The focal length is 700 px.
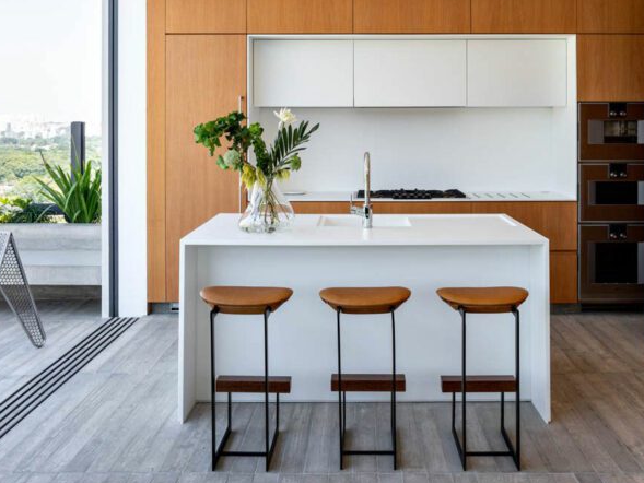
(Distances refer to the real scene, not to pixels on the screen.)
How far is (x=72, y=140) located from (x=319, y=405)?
3979 millimetres

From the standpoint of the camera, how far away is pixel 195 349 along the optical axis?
11.4 feet

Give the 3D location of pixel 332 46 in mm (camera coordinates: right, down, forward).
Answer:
(91, -1525, 5464)

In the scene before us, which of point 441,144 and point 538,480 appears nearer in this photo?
point 538,480

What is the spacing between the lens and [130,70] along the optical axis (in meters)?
5.46

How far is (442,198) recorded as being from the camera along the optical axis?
17.9 feet

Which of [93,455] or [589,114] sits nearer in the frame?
[93,455]

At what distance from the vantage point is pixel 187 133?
5.41m

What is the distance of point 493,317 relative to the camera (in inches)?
133

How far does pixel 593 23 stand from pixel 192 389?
4.02 m

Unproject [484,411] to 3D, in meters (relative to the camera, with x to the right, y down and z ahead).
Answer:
(0.79, 0.82, 3.31)

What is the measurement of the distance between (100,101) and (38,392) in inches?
113

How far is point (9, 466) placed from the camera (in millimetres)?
2826

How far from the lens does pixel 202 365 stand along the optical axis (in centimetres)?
352

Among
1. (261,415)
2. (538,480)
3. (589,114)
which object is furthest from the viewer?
(589,114)

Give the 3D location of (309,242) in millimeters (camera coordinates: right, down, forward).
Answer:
(-49, 2, 3051)

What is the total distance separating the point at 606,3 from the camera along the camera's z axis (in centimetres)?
520

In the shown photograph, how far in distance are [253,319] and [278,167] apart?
2.53 ft

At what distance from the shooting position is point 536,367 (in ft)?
10.8

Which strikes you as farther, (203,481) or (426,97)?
(426,97)

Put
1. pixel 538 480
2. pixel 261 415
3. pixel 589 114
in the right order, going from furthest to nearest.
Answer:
pixel 589 114, pixel 261 415, pixel 538 480

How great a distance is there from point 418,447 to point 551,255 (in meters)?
2.85

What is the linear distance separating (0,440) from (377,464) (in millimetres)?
1625
